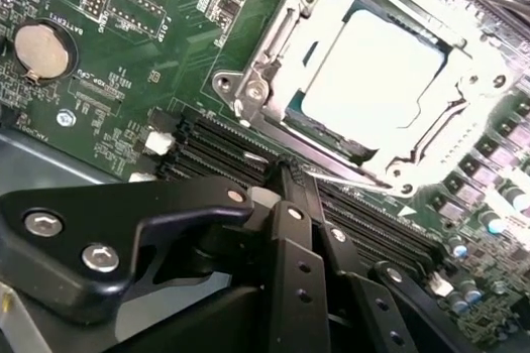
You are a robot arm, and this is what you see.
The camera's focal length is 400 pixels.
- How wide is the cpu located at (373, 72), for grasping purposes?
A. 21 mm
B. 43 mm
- B. 43 mm
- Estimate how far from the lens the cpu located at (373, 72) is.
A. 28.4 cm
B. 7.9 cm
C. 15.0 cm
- C. 15.0 cm
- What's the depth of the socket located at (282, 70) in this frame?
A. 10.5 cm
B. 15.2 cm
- B. 15.2 cm
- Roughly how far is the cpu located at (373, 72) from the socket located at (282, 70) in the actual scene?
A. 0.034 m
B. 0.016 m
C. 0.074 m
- A. 0.034 m
